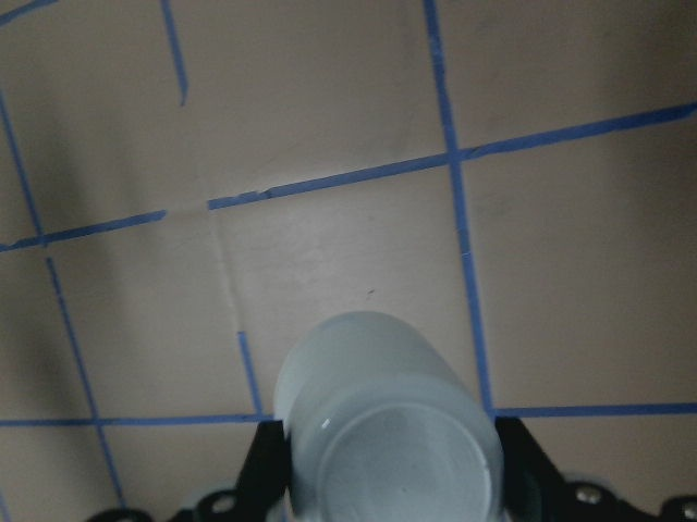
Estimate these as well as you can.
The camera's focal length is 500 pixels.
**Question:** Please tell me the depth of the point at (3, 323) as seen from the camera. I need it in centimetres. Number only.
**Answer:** 64.9

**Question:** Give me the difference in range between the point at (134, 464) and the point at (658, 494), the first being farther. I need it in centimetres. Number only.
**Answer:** 19.4

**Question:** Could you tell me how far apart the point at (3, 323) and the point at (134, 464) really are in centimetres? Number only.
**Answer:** 25.0

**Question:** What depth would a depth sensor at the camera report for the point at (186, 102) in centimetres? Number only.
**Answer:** 49.2

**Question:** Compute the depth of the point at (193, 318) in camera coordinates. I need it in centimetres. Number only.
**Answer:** 55.3

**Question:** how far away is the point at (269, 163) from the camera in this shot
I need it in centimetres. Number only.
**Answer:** 48.1

